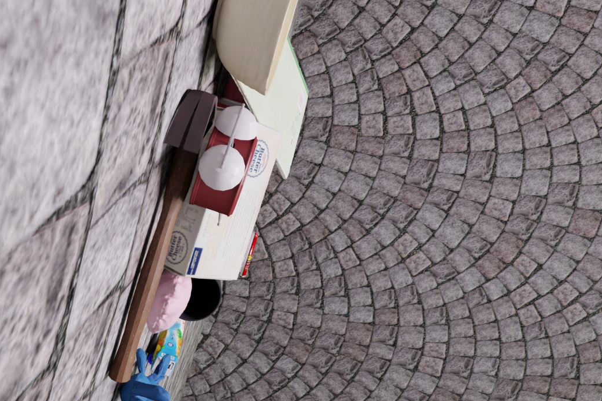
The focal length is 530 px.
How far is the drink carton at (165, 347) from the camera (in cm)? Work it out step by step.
Edges: (182, 319), (165, 377)
Actual span parallel to the image plane ≈ 10.2 cm
Apparent span = √((182 − 165)² + (377 − 319)²) = 60 px
Distance = focal length × actual span / apparent span = 530 × 10.2 / 60 = 90.1 cm
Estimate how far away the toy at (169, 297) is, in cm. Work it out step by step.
Edges: (174, 272), (155, 333)
Actual span parallel to the image plane ≈ 8.1 cm
Apparent span = √((174 − 155)² + (333 − 272)²) = 64 px
Distance = focal length × actual span / apparent span = 530 × 8.1 / 64 = 67.1 cm
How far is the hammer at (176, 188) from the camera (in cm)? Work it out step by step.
Edges: (200, 90), (110, 376)
Actual span parallel to the image plane ≈ 32.0 cm
Apparent span = √((200 − 110)² + (376 − 90)²) = 300 px
Distance = focal length × actual span / apparent span = 530 × 32.0 / 300 = 56.5 cm
